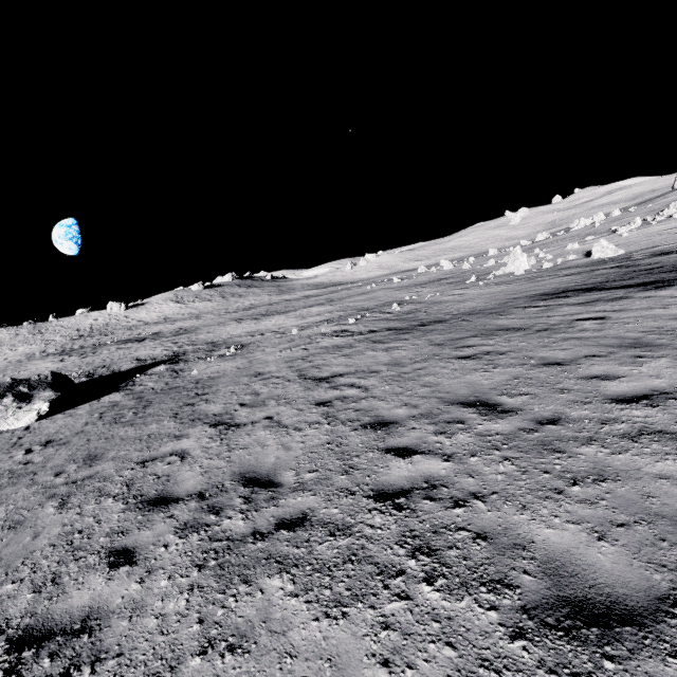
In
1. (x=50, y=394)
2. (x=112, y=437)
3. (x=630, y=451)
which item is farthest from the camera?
(x=50, y=394)

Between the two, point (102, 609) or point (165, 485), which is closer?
point (102, 609)

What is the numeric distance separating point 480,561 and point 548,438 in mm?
2413

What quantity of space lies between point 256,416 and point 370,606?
20.0 ft

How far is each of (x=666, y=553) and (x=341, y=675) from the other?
113 inches

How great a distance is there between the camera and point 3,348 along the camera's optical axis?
2240 inches

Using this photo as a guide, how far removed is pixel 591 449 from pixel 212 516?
5.24 meters

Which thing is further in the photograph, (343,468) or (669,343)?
(669,343)

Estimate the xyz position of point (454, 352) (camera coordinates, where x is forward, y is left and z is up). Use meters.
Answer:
(9.91, -3.39, -0.42)

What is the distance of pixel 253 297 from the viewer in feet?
244

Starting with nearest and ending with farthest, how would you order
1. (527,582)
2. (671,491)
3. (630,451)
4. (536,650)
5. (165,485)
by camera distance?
(536,650), (527,582), (671,491), (630,451), (165,485)

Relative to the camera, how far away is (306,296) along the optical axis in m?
55.8

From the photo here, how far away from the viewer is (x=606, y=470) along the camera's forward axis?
396 cm

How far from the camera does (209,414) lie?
977cm

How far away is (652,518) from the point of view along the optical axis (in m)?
3.21

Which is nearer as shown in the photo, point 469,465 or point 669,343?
point 469,465

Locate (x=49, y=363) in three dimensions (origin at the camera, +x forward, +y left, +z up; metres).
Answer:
(36.03, 30.80, -2.65)

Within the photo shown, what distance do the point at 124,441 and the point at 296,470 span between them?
6375 mm

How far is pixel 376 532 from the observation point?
3.83m

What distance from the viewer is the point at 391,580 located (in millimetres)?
3203

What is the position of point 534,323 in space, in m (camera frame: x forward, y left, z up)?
(11.08, -6.42, 0.50)

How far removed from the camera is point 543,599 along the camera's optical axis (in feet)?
8.98

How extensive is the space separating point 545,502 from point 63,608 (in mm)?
5511
